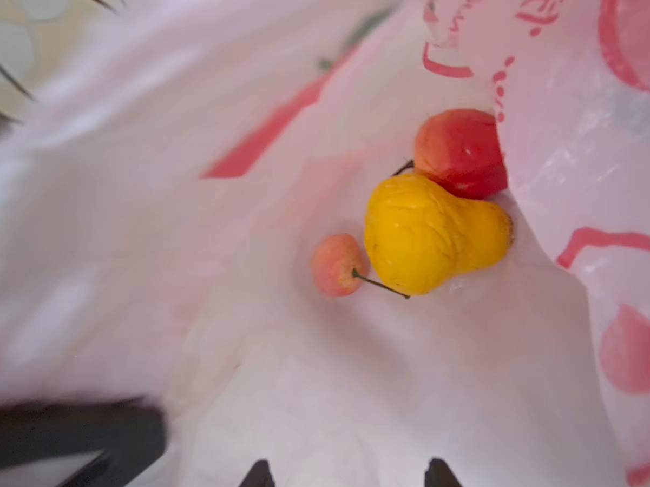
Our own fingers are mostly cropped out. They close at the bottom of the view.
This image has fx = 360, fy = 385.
On which side, left or right, of the fingers is the yellow pear at 430,234? Use a full sentence.
With the gripper as reference, the yellow pear at 430,234 sits to the right.
How far forward is the yellow pear at 430,234, measured from the fingertips along where the gripper points? Use a full sentence.
To be level with the yellow pear at 430,234, the gripper must still advance 119 mm.
up or down in the picture so the gripper points at the yellow pear at 430,234
Use a full sentence.
For the jaws to point directly at the yellow pear at 430,234, the camera frame direction is up.
